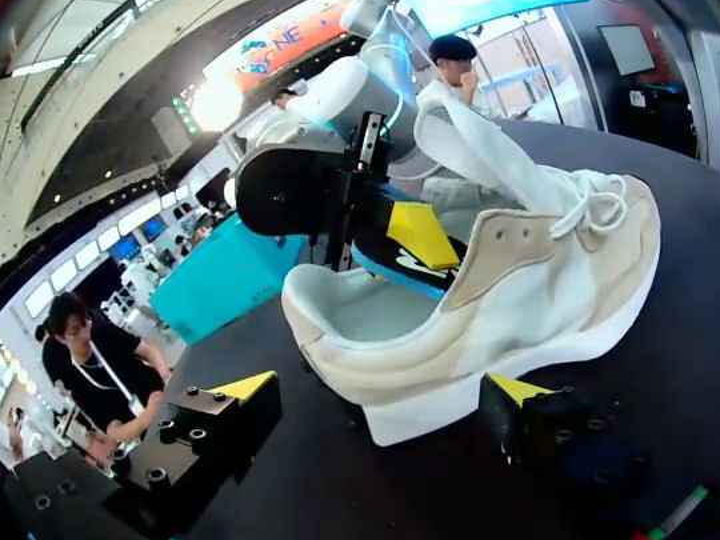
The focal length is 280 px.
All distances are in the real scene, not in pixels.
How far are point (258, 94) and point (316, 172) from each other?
21.263ft

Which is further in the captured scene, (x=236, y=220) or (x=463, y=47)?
(x=463, y=47)

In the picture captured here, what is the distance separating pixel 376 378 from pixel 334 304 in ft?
0.16

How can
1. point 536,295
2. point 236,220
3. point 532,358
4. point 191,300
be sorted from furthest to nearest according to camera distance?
point 236,220, point 191,300, point 532,358, point 536,295

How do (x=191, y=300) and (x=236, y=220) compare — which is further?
(x=236, y=220)

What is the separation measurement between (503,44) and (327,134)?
4.01m

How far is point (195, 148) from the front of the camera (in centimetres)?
522.0

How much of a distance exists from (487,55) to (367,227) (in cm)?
436.7

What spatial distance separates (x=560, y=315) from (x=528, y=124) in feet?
2.05

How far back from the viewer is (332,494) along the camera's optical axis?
0.493 feet

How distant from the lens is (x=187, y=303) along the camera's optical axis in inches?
18.60

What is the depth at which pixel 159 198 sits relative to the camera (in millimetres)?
5453

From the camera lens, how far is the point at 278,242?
517mm

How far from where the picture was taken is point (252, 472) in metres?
0.19

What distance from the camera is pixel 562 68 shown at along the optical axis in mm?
1474

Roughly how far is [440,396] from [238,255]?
390 mm

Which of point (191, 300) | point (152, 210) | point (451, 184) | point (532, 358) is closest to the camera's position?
point (532, 358)

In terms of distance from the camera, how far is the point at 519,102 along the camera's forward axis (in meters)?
2.32

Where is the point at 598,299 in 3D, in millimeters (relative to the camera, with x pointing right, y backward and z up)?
(131, -115, -16)

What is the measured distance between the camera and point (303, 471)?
17.6cm

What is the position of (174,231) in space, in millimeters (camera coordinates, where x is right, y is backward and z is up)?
(-3983, -5039, 814)

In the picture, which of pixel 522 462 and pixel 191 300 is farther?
pixel 191 300

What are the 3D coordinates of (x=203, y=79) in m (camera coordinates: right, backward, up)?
(-3.418, -4.279, 4.000)
